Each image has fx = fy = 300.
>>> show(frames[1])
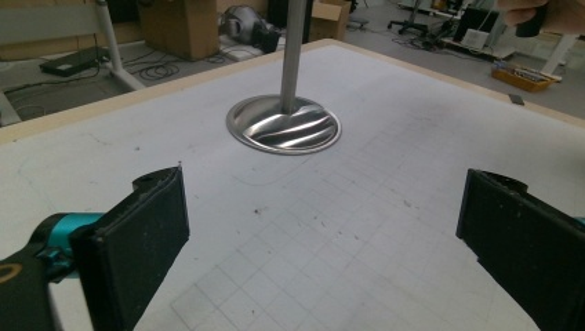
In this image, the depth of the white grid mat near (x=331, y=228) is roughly 0.26 metres.
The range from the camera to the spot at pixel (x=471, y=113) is 0.48 metres.
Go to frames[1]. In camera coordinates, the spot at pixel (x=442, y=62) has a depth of 2.83 metres.
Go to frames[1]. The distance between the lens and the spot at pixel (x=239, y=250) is 0.23 metres.
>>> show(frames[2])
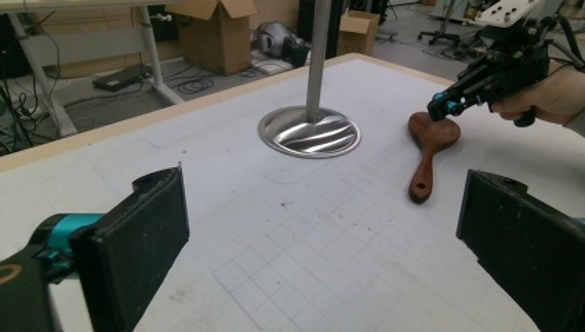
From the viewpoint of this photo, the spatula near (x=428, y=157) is 0.37 metres away.
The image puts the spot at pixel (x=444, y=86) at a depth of 0.63 metres.
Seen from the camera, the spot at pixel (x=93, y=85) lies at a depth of 2.04 metres.
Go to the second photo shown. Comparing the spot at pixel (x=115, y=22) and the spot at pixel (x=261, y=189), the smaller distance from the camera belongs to the spot at pixel (x=261, y=189).
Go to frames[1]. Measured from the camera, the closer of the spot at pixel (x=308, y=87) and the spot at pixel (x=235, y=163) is the spot at pixel (x=235, y=163).
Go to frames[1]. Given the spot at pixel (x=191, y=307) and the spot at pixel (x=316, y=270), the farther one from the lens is the spot at pixel (x=316, y=270).
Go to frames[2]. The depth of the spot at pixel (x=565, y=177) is 0.38 metres.
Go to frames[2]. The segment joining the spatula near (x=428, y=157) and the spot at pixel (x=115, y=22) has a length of 2.35 metres.
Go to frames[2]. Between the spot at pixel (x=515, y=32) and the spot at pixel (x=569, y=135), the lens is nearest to the spot at pixel (x=515, y=32).
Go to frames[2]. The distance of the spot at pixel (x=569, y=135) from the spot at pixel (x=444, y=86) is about 0.23 metres.
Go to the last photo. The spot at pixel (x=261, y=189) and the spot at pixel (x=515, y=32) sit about 0.33 metres from each other.
